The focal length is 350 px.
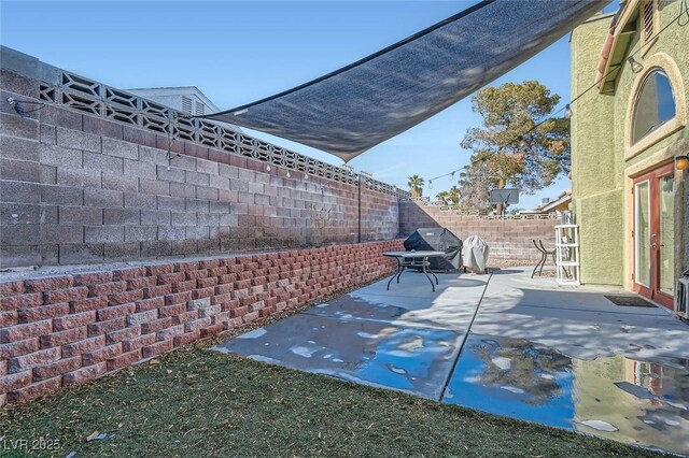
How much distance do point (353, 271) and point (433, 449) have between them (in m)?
5.82

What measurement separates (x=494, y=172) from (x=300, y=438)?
19469 millimetres

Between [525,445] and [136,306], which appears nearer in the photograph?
[525,445]

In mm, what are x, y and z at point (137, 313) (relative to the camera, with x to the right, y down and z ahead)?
(-1902, 776, 3197)

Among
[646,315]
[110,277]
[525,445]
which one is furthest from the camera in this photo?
[646,315]

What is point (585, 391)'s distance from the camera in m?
2.64

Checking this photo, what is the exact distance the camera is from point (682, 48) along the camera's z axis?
15.1ft

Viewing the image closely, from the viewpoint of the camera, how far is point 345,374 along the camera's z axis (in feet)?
9.83

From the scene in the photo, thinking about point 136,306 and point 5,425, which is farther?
point 136,306

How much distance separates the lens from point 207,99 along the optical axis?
34.0 ft

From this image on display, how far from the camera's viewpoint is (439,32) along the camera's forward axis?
8.59 ft

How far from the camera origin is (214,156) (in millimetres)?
4723

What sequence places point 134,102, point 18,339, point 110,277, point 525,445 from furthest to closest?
1. point 134,102
2. point 110,277
3. point 18,339
4. point 525,445

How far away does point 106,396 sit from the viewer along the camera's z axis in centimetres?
259

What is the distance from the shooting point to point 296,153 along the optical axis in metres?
6.70

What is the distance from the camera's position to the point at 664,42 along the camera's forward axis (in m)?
5.02

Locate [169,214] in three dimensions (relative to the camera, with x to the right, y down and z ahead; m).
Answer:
(-2.00, -0.17, 3.99)

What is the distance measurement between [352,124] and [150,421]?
11.0ft

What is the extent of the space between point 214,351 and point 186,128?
8.82 feet

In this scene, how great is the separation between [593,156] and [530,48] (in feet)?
18.1

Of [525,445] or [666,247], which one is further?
[666,247]

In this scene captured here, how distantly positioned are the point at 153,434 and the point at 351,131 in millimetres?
3541

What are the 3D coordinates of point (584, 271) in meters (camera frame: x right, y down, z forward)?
(5.12, 0.91, 7.45)
